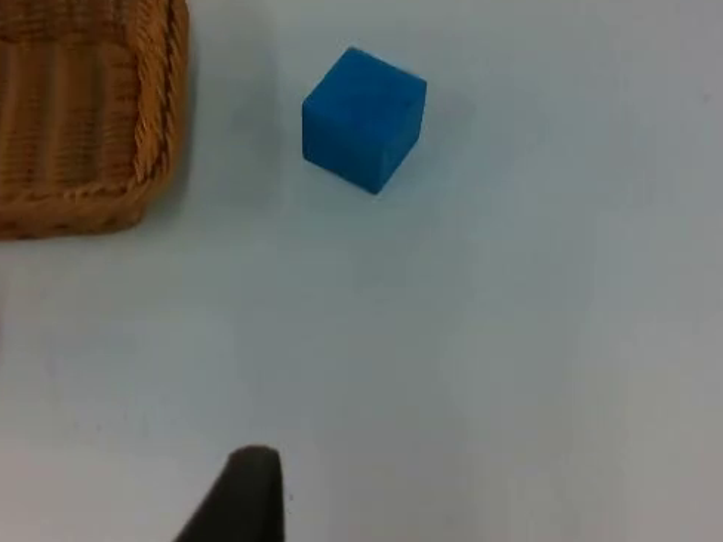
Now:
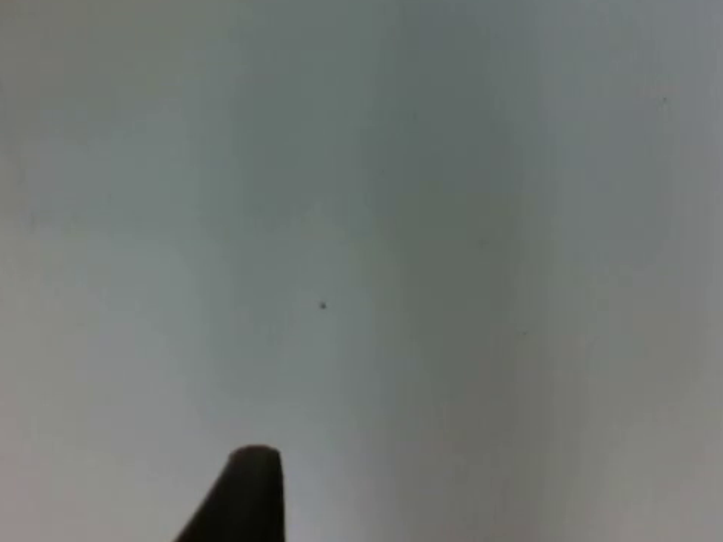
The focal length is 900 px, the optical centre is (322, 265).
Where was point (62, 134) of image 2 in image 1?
[92, 370]
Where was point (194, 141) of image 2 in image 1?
[192, 375]
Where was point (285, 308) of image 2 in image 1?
hidden
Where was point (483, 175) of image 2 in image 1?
[409, 400]
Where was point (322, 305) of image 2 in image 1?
[291, 497]
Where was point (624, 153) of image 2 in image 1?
[513, 385]
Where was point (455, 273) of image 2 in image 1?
[390, 474]
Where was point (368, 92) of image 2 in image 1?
[322, 340]
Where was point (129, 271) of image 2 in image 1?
[135, 473]
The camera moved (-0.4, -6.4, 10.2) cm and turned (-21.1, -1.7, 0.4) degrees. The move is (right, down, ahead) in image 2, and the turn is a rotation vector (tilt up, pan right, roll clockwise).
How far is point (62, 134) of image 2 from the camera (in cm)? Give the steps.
Match in image 1: (92, 370)
Lens distortion: small
With the camera's turn undone = (92, 370) rotated by (21.1, 1.7, -0.4) degrees = (115, 35)
Shift in y = 35 - 134 = -99 px
Pixels from centre = 35 - 265 = -230 px
Depth = (focal length · move down - pixels from centre · move ahead) / shift = (900 · (-6.4) - (-230) · 10.2) / (-99) = (-5760 - (-2346)) / (-99) = -3414 / (-99) = 34.5 cm
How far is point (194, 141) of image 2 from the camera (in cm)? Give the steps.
Match in image 1: (192, 375)
Lens distortion: small
With the camera's turn undone = (192, 375) rotated by (21.1, 1.7, -0.4) degrees = (216, 39)
Shift in y = 39 - 141 = -102 px
Pixels from centre = 39 - 265 = -226 px
Depth = (focal length · move down - pixels from centre · move ahead) / shift = (900 · (-6.4) - (-226) · 10.2) / (-102) = (-5760 - (-2305.2)) / (-102) = -3454.8 / (-102) = 33.9 cm
